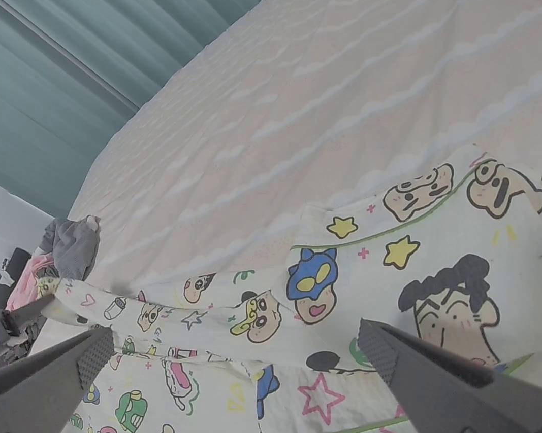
Of point x=399, y=249 and point x=330, y=260, the more remote from the camera is point x=330, y=260.
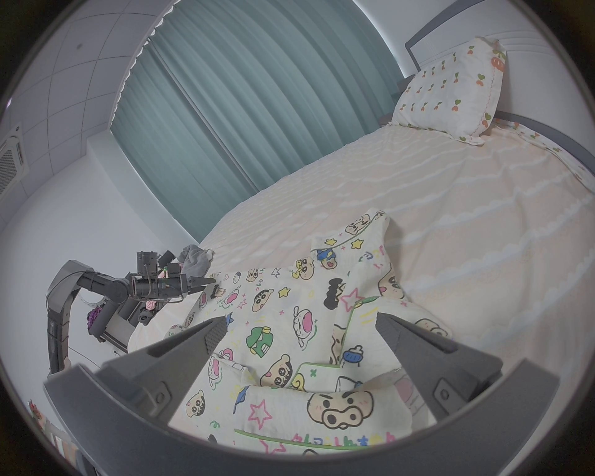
Of point x=212, y=240 and point x=390, y=361, the more remote from the camera is point x=212, y=240.
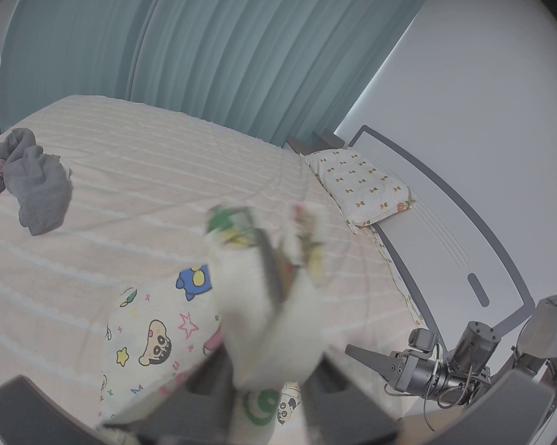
Of point x=368, y=300 and point x=379, y=170, the more remote from the camera is point x=379, y=170.
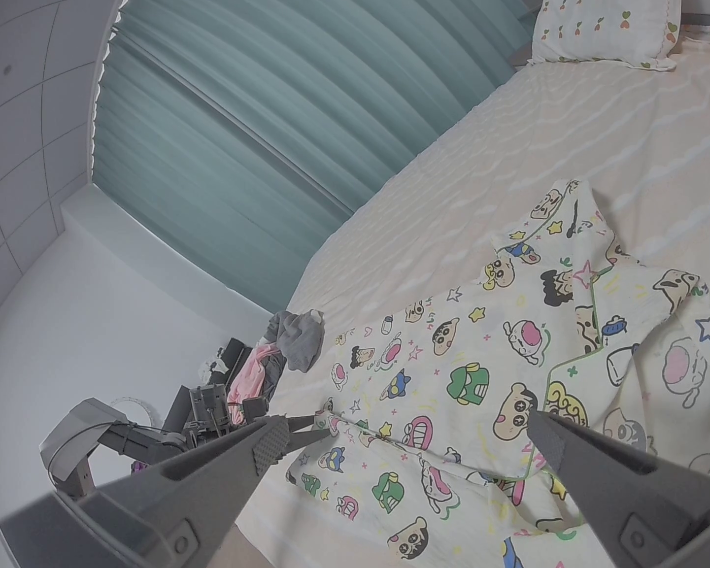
Of point x=393, y=308 and point x=436, y=368, the more remote from the camera is point x=393, y=308.
